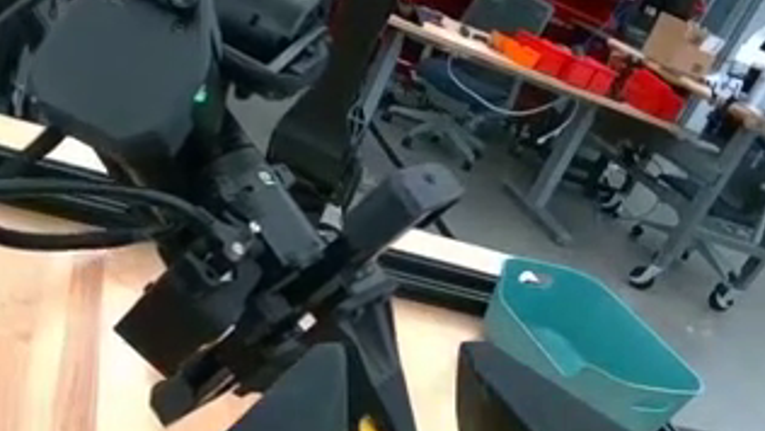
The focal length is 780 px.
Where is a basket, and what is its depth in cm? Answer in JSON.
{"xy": [565, 328], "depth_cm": 84.5}
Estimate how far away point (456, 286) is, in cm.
83.1
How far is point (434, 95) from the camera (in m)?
4.206
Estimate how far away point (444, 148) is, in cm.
424.2
